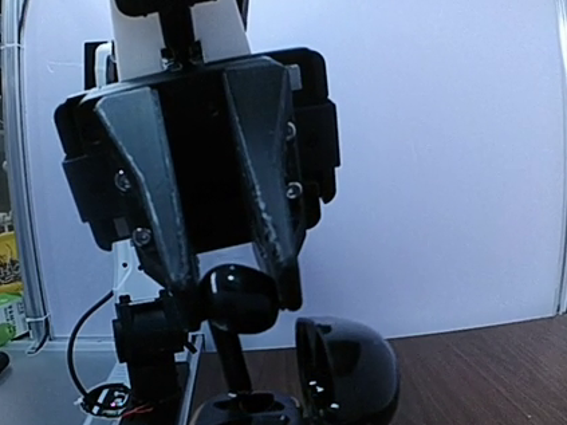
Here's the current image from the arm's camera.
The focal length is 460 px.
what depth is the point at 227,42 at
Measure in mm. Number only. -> 160
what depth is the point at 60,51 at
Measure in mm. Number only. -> 663
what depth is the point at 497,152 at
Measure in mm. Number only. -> 756
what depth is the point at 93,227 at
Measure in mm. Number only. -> 167
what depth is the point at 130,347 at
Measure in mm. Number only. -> 477
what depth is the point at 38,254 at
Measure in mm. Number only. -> 705
